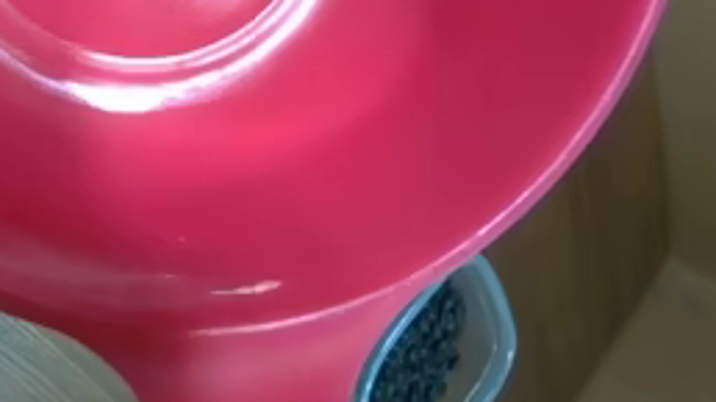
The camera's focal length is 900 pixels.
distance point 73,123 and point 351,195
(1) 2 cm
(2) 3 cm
(2) 3 cm
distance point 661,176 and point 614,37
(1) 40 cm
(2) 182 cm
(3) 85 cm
(3) 85 cm
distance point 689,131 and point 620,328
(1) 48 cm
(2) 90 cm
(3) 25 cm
(3) 25 cm
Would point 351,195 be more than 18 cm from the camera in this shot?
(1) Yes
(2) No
(2) No
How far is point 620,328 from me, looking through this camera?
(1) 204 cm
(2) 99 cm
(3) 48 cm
(2) 99 cm
